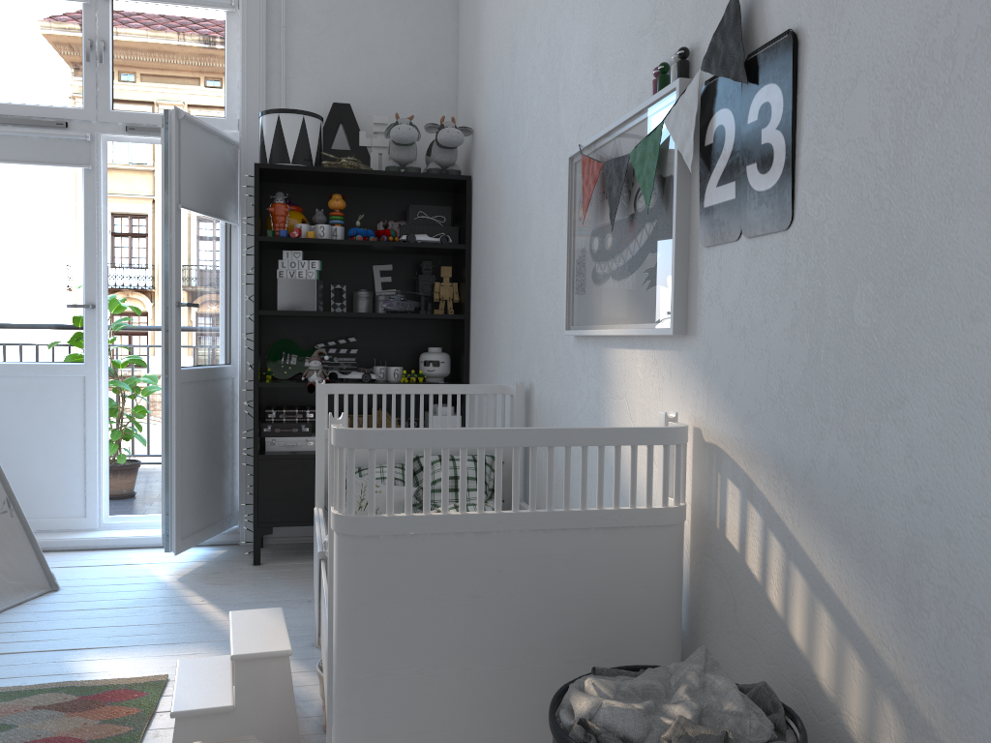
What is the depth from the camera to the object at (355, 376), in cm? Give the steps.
Edge pixels: (328, 376), (376, 376)
Actual size across the view ≈ 20.9 cm
Size in the image = 376 - 328 = 48 px
Focal length ≈ 860 px
Depth = focal length × actual size / size in the image = 860 × 20.9 / 48 = 374.5 cm
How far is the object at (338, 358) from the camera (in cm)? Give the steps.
Edge pixels: (314, 352), (358, 352)
Actual size across the view ≈ 19.7 cm
Size in the image = 358 - 314 = 44 px
Depth = focal length × actual size / size in the image = 860 × 19.7 / 44 = 385.0 cm
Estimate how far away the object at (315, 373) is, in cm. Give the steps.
Edge pixels: (323, 349), (307, 391)
Actual size across the view ≈ 19.0 cm
Size in the image = √((323 - 307)² + (391 - 349)²) = 45 px
Depth = focal length × actual size / size in the image = 860 × 19.0 / 45 = 363.1 cm
